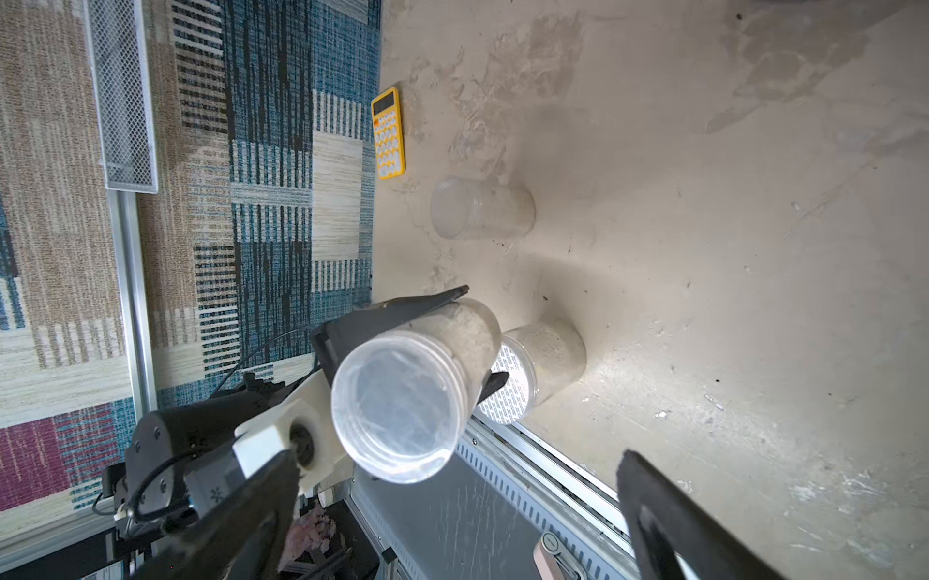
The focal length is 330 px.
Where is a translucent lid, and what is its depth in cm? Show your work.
Pixel: (398, 385)
Endpoints: (368, 471), (428, 336)
Apparent size = sqrt((428 - 368)**2 + (471 - 336)**2) = 148 px
Actual size ~ 5.5 cm
Distance from the camera = focal length * actual size / apparent size = 330 * 5.5 / 148 = 12.3 cm
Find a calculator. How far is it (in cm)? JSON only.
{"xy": [385, 105], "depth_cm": 60.8}
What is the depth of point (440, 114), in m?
0.527
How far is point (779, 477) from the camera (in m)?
0.275
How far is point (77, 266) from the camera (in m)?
0.484
